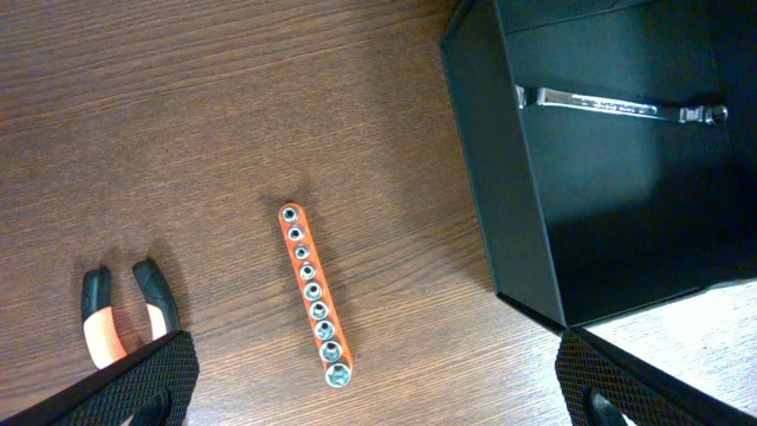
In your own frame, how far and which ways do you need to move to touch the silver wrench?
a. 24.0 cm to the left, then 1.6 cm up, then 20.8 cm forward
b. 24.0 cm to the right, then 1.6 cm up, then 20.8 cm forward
b.
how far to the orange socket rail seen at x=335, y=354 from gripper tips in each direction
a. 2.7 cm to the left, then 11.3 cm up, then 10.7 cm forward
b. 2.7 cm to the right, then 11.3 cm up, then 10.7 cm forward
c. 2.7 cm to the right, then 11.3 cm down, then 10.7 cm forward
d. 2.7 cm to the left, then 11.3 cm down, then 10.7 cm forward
d.
